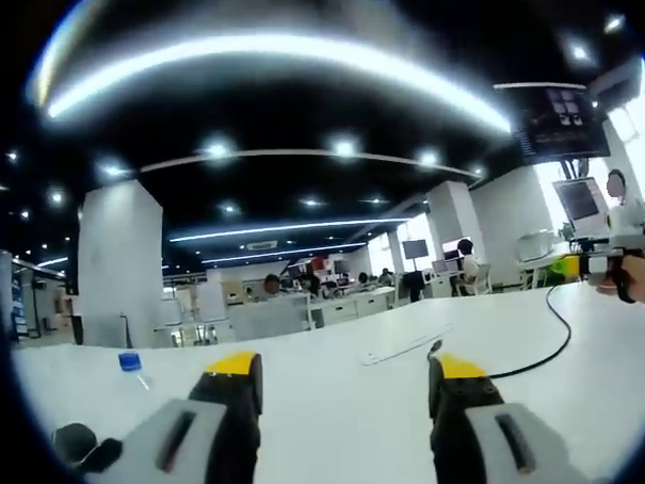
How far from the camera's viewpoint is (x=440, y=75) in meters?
1.67

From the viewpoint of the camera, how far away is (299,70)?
5.797ft

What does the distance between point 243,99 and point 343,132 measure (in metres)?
1.42

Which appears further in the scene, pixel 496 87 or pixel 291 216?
pixel 291 216

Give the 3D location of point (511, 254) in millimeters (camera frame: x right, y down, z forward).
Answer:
(4253, 247, 3780)

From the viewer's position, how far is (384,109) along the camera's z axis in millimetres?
2397

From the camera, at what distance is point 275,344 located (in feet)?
2.68

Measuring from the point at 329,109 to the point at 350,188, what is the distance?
7.112 feet

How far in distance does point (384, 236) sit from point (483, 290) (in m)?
3.87

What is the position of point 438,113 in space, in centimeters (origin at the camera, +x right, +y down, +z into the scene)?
(154.0, -177.7, 240.9)

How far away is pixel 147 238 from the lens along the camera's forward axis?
2.33 m

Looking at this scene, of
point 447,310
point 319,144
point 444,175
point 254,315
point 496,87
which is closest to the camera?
point 447,310

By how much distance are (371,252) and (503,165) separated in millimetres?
4216

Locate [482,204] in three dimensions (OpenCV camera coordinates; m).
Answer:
(3.957, -0.984, 4.537)

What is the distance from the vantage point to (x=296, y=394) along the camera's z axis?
0.35 meters

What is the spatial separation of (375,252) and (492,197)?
3.52 meters

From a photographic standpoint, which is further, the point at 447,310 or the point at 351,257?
the point at 351,257

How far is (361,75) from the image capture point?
187.2 centimetres

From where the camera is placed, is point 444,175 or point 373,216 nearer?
point 444,175

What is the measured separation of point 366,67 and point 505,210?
14.561ft

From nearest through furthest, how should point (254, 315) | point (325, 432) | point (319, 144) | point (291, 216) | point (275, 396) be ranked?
point (325, 432) < point (275, 396) < point (254, 315) < point (319, 144) < point (291, 216)

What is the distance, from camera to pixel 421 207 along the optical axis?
5.94 m

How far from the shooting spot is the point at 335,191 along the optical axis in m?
4.49
